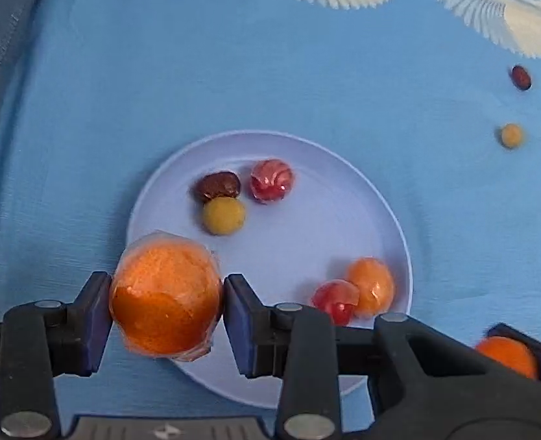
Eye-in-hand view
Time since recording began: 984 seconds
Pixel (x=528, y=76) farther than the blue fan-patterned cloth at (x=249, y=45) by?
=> 0.091 m.
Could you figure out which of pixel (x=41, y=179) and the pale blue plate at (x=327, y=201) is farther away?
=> The pale blue plate at (x=327, y=201).
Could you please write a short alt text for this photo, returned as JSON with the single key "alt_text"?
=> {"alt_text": "A black gripper holds a round orange item above a plate of small fruit-like objects on a blue cloth."}
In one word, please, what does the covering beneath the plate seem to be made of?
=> Fabric
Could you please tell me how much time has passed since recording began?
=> 984 seconds
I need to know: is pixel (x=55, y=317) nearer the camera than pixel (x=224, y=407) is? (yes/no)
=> Yes.
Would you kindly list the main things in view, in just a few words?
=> Gripper, plate, fruit-like items, patterned cloth
